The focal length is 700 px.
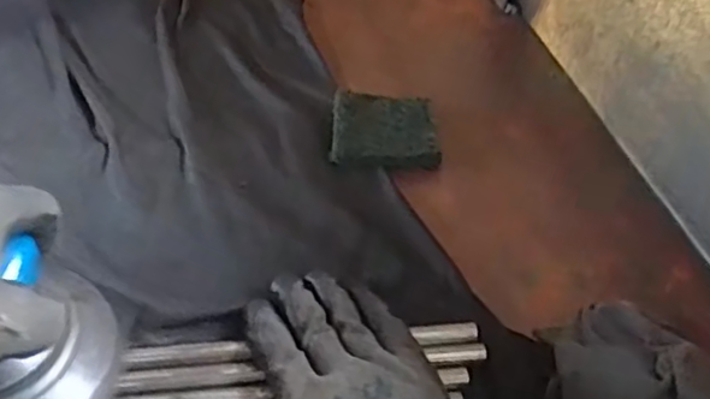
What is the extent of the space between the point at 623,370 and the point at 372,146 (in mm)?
241

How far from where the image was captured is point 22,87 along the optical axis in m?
0.550

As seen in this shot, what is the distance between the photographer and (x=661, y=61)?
474 millimetres

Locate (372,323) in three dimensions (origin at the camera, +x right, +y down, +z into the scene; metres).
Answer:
(0.010, 0.068, 0.381)

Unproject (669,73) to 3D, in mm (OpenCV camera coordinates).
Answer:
(212, -85, 469)

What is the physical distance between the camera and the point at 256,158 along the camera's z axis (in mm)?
495

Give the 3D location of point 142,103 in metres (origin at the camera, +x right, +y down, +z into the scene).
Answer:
(-0.162, -0.073, 0.533)

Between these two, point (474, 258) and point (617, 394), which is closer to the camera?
point (617, 394)

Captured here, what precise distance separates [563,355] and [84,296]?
0.254m

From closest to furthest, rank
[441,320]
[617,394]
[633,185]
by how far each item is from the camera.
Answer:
1. [617,394]
2. [441,320]
3. [633,185]

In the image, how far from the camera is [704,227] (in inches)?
17.88

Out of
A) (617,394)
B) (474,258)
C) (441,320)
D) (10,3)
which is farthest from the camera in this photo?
(10,3)

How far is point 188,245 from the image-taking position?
1.454 ft

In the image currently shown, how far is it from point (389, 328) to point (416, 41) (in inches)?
12.77

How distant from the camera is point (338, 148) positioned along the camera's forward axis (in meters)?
0.500

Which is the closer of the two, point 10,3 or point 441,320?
point 441,320

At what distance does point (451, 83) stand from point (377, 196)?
0.156 meters

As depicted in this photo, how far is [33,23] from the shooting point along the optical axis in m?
0.605

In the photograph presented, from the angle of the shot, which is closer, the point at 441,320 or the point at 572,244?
the point at 441,320

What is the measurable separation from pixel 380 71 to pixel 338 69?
36 mm

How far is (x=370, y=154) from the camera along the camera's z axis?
0.500 metres

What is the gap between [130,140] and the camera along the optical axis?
504mm

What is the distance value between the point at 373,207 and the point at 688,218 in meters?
0.211
